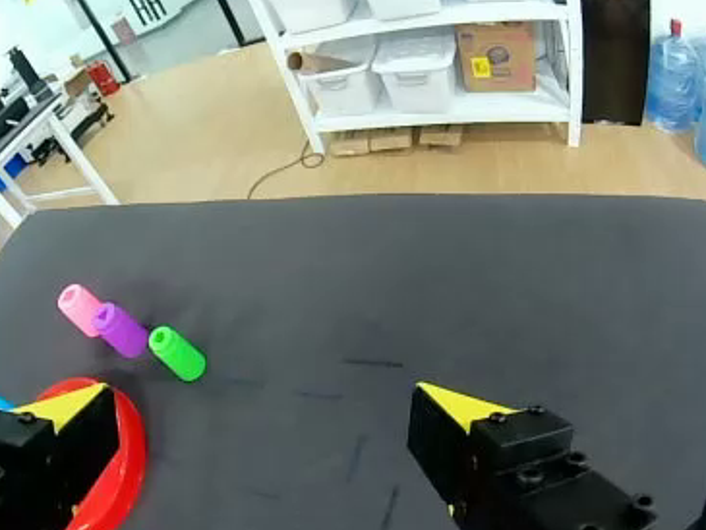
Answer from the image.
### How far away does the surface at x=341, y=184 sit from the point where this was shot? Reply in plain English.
The photo places the surface at x=341, y=184 at a depth of 1.58 m.

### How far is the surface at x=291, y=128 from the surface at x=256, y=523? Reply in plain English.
The distance separating the surface at x=291, y=128 and the surface at x=256, y=523 is roughly 1.93 m.

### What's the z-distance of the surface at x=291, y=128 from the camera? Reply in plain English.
The photo places the surface at x=291, y=128 at a depth of 1.95 m.

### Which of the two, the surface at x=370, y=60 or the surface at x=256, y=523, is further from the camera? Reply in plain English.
Of the surface at x=370, y=60 and the surface at x=256, y=523, the one with the larger depth is the surface at x=370, y=60.

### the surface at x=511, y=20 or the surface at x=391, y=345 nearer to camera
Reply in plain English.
The surface at x=511, y=20 and the surface at x=391, y=345 differ in depth, and the closer of them is the surface at x=391, y=345.

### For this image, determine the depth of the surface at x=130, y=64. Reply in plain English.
The camera is separated from the surface at x=130, y=64 by 3.32 m.

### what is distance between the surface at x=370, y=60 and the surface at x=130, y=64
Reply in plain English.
The Euclidean distance from the surface at x=370, y=60 to the surface at x=130, y=64 measures 3.22 m.

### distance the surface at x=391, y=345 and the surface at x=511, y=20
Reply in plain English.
The distance separating the surface at x=391, y=345 and the surface at x=511, y=20 is roughly 1.37 m.

